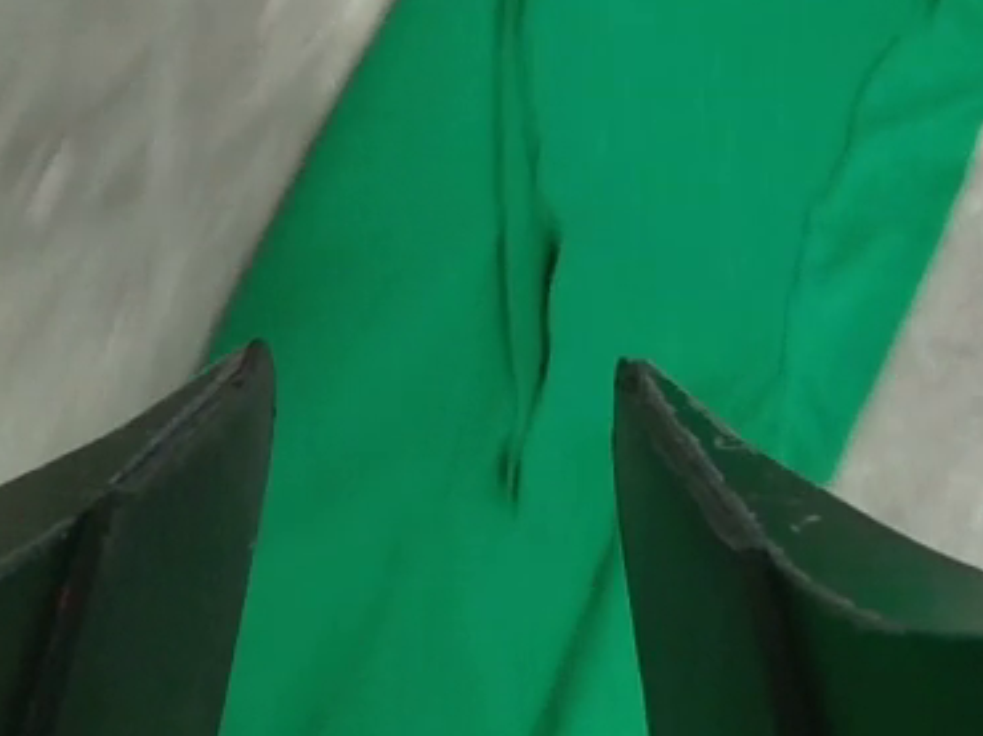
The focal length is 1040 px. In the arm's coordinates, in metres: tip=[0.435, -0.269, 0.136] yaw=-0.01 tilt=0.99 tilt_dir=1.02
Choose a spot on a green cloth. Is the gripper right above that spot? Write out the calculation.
Green cloth: at (649, 120)
Going straight down, the gripper lands at: (156, 296)
Offset right in the image: about 0.147 m
Offset up in the image: about 0.044 m
Image right, in the arm's axes = (cos(yaw), sin(yaw)) = (cos(-0.01), sin(-0.01)) = (1.000, -0.010)
Image up, in the arm's axes = (-sin(yaw), cos(yaw)) = (0.010, 1.000)
Move = offset right * image right + offset up * image up = 0.147 * (1.000, -0.010) + 0.044 * (0.010, 1.000) = (0.147, 0.043) m
Goal = tip + move = (0.435, -0.269) + (0.147, 0.043) = (0.582, -0.226) m
Distance to move = sqrt(0.147^2 + 0.043^2) = 0.153 m
Lined up (within 0.02 m)? 0.153 >= 0.02, so no
